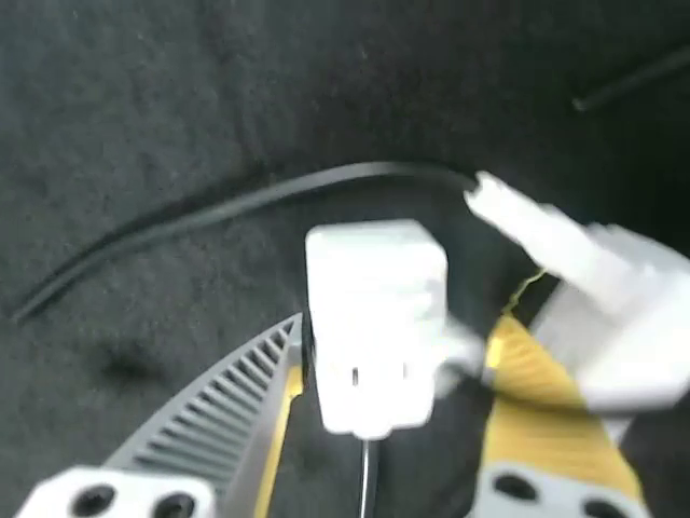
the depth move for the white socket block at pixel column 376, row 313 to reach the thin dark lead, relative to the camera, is farther
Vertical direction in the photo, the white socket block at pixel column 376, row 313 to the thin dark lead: down.
